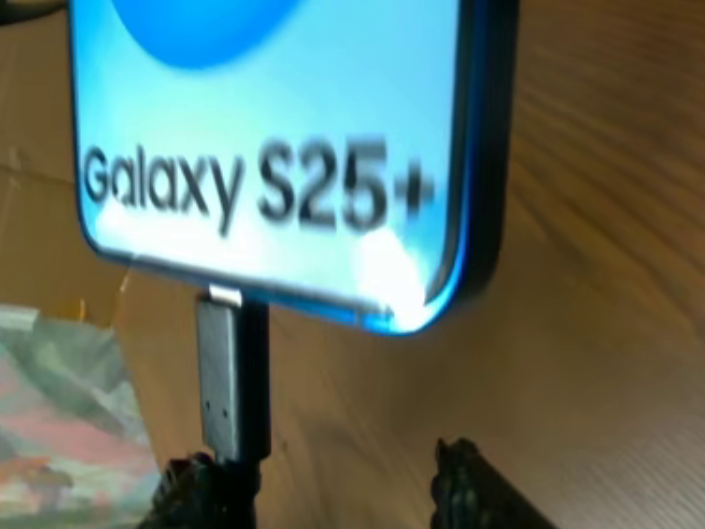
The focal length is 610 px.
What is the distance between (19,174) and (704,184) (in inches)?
29.31

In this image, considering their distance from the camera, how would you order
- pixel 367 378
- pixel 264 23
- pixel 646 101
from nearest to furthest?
pixel 264 23 → pixel 646 101 → pixel 367 378

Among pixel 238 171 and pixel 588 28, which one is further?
pixel 588 28

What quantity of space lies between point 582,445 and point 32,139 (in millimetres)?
710

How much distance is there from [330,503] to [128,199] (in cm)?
39.2

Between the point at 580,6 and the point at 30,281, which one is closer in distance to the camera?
the point at 580,6

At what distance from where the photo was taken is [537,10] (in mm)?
376

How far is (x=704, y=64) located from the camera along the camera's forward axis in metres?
0.293

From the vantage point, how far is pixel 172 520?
0.234ft

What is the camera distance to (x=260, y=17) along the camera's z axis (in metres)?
0.067

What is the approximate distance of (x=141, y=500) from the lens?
3.733 ft

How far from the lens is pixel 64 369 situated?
0.920m

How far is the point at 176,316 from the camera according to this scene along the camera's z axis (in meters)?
0.709

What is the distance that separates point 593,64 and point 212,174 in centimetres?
31.7

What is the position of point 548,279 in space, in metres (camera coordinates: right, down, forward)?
(0.105, 0.008, 0.333)

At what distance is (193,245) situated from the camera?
7.8 cm

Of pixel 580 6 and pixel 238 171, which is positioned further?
pixel 580 6

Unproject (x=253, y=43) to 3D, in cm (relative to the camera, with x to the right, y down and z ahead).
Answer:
(-1.1, -2.5, 6.8)

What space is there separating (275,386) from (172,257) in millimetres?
450

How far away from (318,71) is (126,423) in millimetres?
1088

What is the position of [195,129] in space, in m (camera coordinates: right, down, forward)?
(-0.020, -0.017, 0.076)

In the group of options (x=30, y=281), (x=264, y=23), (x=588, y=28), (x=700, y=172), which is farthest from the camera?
(x=30, y=281)

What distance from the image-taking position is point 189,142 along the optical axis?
77mm
